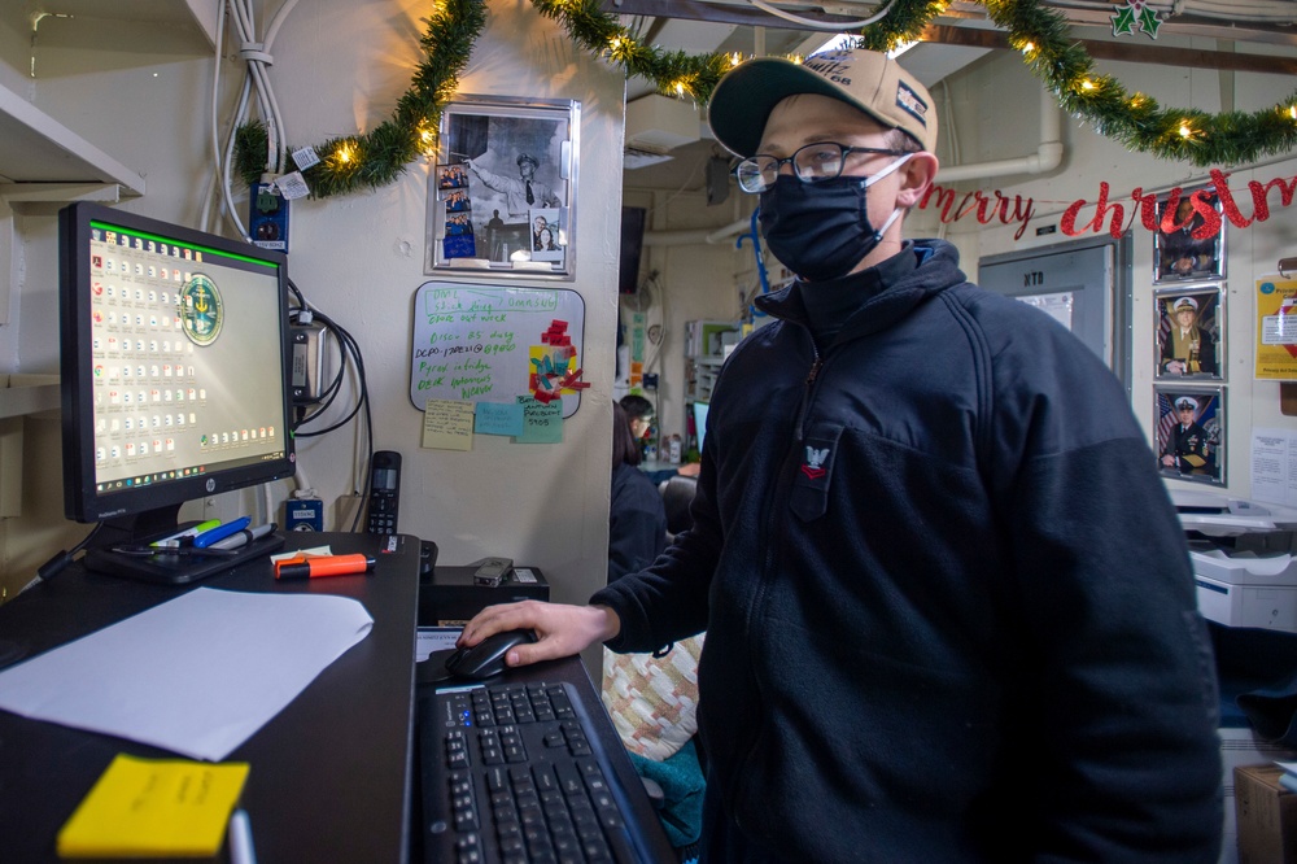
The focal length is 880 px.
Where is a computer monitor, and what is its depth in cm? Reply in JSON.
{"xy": [167, 382], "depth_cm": 92.5}
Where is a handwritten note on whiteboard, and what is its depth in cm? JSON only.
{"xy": [490, 341], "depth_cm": 140.8}
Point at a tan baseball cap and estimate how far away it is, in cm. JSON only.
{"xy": [821, 79], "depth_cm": 82.3}
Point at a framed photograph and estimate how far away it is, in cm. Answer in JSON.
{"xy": [505, 188], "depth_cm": 139.1}
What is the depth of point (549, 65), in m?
1.40
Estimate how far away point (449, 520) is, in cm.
141.9
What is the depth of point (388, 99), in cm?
137.6
